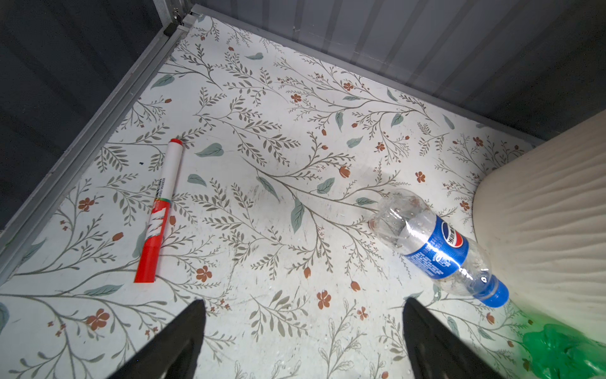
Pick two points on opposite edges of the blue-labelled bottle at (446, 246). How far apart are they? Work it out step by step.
True size ~ 5.3 cm
Opposite edges: (426, 273), (458, 232)
Apparent size = sqrt((458 - 426)**2 + (273 - 232)**2) = 52 px
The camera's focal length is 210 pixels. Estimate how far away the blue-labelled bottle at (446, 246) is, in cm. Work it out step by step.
Depth = focal length * true size / apparent size = 210 * 5.3 / 52 = 21.4 cm
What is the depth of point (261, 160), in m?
0.272
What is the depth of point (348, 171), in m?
0.291
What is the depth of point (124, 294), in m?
0.199
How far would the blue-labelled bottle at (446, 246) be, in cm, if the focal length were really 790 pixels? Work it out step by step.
Depth = focal length * true size / apparent size = 790 * 5.3 / 52 = 80.5 cm
